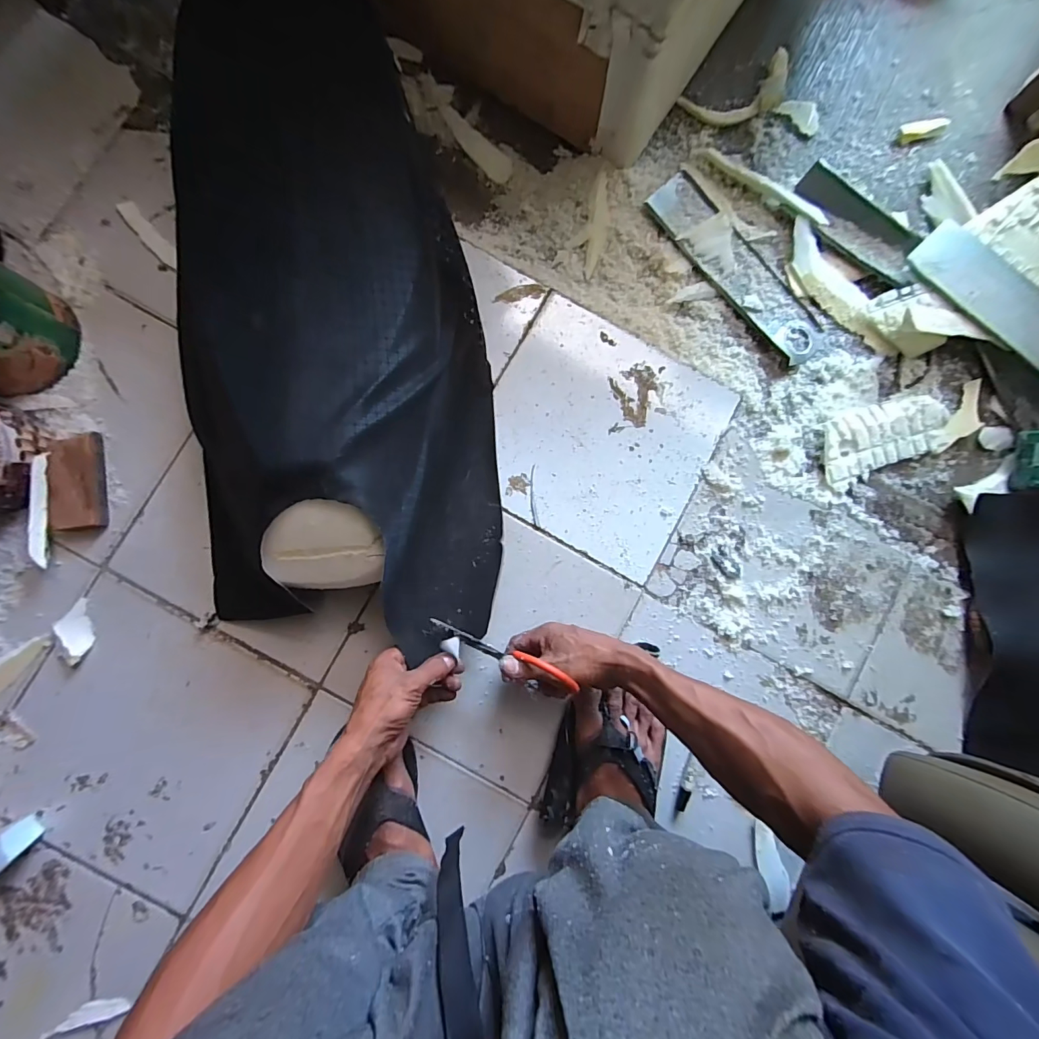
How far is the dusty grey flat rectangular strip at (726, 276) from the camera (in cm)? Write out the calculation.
Edge pixels: (662, 184), (813, 355)
True size ≈ 31.5 cm
Size in the image = √((813 - 662)² + (355 - 184)²) = 228 px
Focal length ≈ 440 px
Distance = focal length × true size / size in the image = 440 × 31.5 / 228 = 60.8 cm
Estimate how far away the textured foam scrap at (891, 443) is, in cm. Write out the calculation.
Edge pixels: (823, 471), (949, 411)
True size ≈ 19.0 cm
Size in the image = √((949 - 823)² + (471 - 411)²) = 140 px
Distance = focal length × true size / size in the image = 440 × 19.0 / 140 = 59.7 cm
